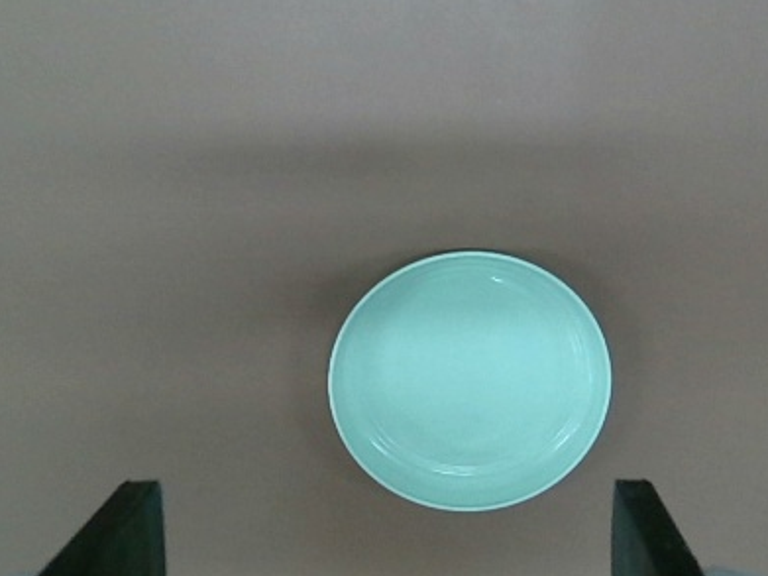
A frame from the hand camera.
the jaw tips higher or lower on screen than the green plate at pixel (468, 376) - Lower
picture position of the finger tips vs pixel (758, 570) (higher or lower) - Higher
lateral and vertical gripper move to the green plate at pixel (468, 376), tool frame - Right by 0.03 m, then down by 0.09 m
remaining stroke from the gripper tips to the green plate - 0.38 m
